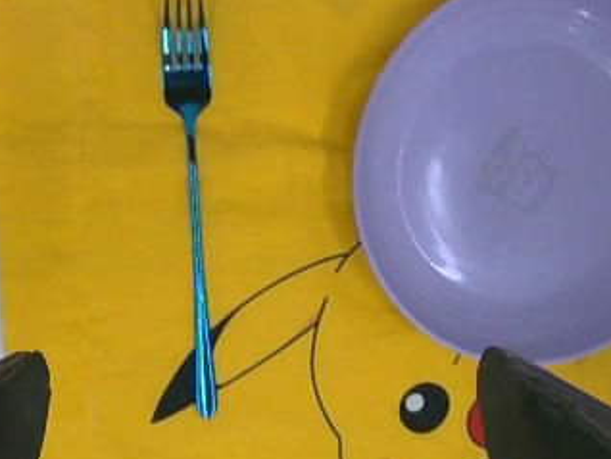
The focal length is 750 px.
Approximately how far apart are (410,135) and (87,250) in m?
0.175

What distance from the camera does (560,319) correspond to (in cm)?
41.8

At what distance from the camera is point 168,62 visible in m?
0.371

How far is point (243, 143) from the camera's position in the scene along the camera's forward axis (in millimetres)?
383

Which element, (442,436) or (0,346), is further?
(442,436)

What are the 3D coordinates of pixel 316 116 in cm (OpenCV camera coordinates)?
(0.5, -5.7, 38.9)

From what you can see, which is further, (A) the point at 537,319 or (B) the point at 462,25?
(A) the point at 537,319

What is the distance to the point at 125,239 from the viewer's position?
0.377 meters

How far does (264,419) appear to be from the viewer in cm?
40.1

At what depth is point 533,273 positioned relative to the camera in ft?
1.373

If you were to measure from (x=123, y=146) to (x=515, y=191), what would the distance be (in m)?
0.208

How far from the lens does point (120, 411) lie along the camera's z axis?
0.386 meters

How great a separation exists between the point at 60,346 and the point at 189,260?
0.080m

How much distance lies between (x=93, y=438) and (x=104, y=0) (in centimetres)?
22.2

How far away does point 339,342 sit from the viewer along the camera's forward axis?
15.90 inches

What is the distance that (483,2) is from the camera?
1.249 ft

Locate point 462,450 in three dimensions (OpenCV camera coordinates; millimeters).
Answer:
(89, 126, 426)

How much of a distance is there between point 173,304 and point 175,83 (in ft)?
0.366

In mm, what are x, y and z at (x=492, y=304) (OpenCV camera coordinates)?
(101, 41, 413)

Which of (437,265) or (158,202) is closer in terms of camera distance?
(158,202)

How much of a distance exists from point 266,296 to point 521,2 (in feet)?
0.642
